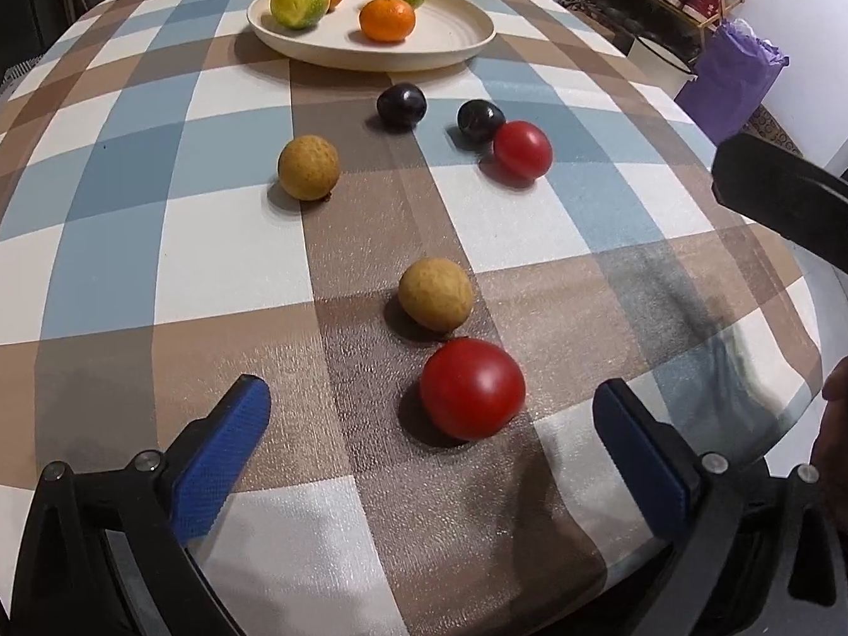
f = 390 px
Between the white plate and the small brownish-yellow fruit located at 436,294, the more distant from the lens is the white plate.
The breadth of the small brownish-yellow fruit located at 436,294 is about 2.6cm.
